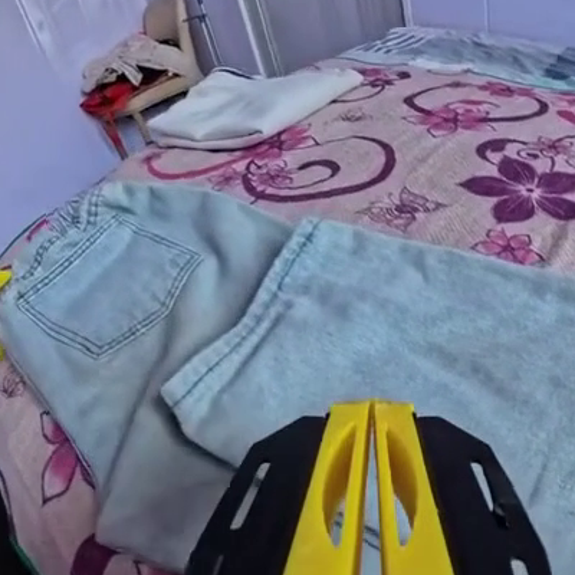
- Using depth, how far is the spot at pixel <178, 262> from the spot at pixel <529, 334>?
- about 342 millimetres
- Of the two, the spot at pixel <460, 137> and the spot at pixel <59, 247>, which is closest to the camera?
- the spot at pixel <59, 247>
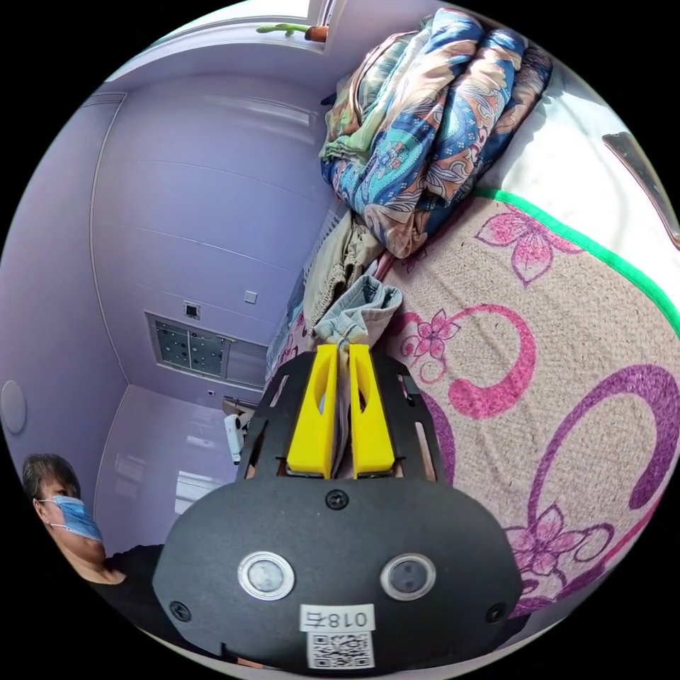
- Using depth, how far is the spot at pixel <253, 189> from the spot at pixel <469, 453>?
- about 1683 millimetres
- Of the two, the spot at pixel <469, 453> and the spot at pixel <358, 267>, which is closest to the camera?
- the spot at pixel <469, 453>
